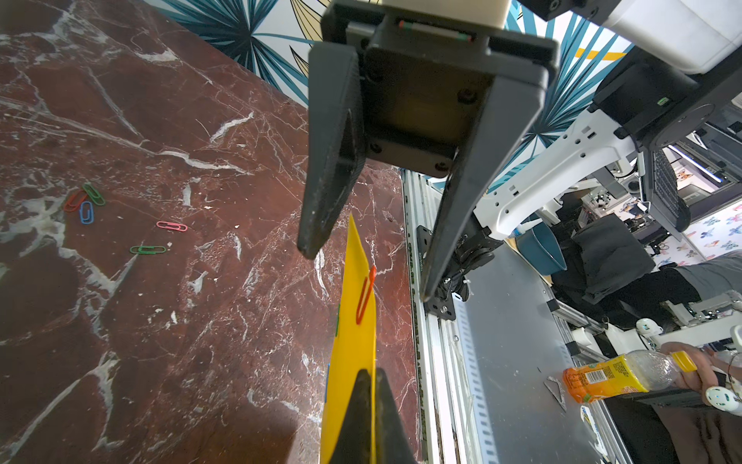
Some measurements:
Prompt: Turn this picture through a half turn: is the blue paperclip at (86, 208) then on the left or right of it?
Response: right

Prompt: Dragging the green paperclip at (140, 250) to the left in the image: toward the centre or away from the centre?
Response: away from the centre

